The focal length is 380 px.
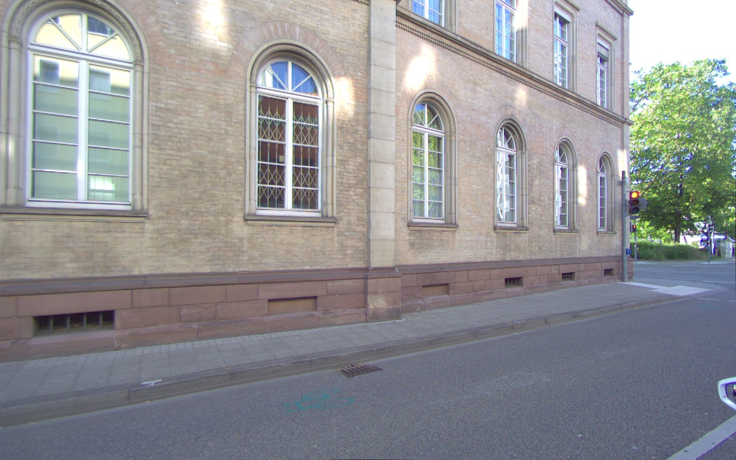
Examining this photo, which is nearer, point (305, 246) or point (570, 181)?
point (305, 246)

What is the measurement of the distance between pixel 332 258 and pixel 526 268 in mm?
6261

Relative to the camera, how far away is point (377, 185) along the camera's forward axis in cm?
703

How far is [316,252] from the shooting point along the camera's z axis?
6496mm

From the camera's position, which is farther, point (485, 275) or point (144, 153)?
point (485, 275)

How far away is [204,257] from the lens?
18.6 feet

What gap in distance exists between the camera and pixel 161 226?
538 centimetres

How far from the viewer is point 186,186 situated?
5.59 metres

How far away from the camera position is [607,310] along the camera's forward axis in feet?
28.6

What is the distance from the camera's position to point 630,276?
15.0 metres

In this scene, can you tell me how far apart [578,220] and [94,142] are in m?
13.0

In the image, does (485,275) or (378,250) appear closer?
(378,250)

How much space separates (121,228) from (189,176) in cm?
113

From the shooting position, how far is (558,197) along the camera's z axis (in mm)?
12742

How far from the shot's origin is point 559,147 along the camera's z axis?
12.4 meters

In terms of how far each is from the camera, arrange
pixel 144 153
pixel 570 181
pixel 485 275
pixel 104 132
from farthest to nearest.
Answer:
pixel 570 181 → pixel 485 275 → pixel 104 132 → pixel 144 153

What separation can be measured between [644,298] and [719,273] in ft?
33.8

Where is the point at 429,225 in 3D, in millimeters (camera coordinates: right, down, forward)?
(1293, -155, 8273)

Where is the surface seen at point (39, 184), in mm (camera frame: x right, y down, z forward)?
(-4663, -651, 5309)

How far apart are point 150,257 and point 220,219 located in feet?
3.49

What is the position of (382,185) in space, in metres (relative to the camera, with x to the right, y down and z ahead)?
(0.22, -0.84, 7.00)

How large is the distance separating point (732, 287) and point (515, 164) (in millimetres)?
8687

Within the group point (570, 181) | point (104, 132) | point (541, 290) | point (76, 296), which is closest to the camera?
point (76, 296)
